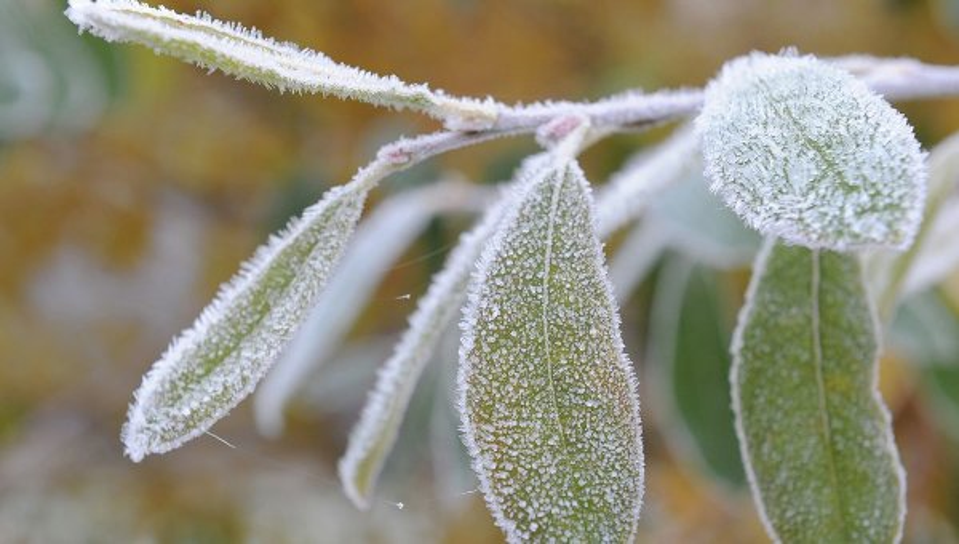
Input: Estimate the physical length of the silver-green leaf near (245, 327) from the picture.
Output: 4.8 cm
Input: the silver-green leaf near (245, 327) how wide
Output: 1.1 cm
